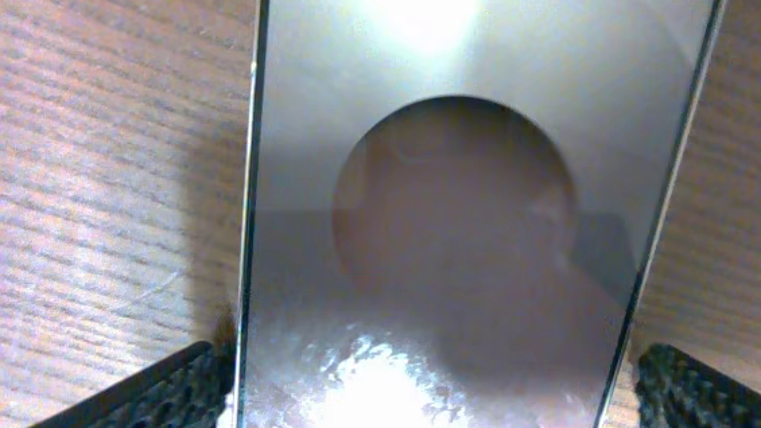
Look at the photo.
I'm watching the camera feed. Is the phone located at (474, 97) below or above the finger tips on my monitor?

above

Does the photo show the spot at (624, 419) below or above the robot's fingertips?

below

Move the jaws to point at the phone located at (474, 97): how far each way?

0.9 centimeters to the right, then 5.5 centimeters up

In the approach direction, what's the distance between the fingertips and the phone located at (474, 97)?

~1.5 centimeters

